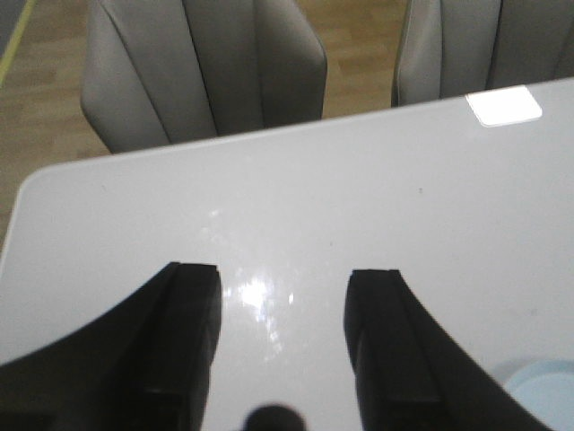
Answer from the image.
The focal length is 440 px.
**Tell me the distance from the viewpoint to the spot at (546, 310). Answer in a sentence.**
The image puts the spot at (546, 310) at a depth of 54.1cm.

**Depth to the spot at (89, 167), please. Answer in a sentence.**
The distance between the camera and the spot at (89, 167) comes out to 73.8cm.

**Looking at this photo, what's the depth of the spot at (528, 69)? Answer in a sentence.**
From the lens, the spot at (528, 69) is about 91.0cm away.

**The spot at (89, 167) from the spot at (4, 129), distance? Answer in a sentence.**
In the real scene, the spot at (89, 167) and the spot at (4, 129) are separated by 163.6cm, point to point.

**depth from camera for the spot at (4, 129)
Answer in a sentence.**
Looking through the camera, the spot at (4, 129) is about 203.4cm away.

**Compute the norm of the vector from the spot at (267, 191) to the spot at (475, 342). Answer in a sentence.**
As the crow flies, the spot at (267, 191) to the spot at (475, 342) is 34.7cm.

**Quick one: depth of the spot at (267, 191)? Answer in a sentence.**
The distance between the lens and the spot at (267, 191) is 68.0cm.

